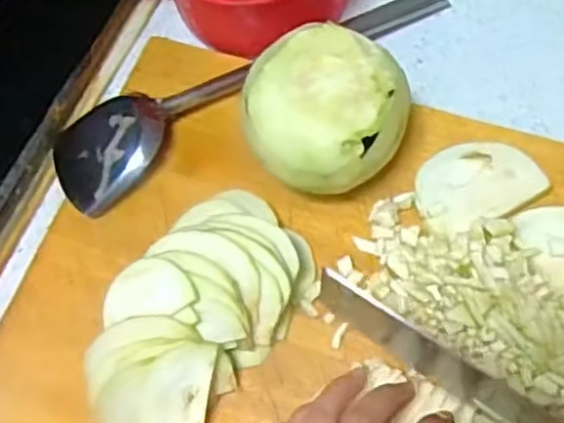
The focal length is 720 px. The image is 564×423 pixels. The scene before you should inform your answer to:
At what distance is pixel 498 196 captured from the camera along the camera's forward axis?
499mm

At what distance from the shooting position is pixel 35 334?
0.502 m

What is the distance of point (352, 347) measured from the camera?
475 mm

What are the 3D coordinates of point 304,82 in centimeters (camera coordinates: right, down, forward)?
(1.5, -8.3, 46.1)

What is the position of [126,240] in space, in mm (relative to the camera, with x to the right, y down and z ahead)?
(-113, 21, 527)

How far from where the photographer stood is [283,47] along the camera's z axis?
0.475 meters

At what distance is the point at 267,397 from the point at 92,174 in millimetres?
207

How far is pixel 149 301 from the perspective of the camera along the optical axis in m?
0.447

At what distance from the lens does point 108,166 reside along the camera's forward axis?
1.738 feet

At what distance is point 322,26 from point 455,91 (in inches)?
6.05

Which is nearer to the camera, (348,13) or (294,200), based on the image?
(294,200)

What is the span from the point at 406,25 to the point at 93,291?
0.330 meters

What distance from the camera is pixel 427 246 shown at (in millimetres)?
479

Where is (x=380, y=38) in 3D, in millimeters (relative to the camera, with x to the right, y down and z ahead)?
(82, -145, 593)

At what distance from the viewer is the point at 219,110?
0.546 metres

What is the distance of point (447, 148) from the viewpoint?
0.525 meters

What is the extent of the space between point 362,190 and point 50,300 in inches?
9.24

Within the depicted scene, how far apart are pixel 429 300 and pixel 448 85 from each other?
0.656ft

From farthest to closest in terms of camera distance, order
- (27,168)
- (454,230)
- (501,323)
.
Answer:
(27,168) > (454,230) > (501,323)

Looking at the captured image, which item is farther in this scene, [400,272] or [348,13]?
[348,13]

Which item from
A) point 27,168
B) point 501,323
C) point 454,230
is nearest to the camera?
point 501,323

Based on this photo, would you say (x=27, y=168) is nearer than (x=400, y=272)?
No

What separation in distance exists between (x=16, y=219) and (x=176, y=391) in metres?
0.201
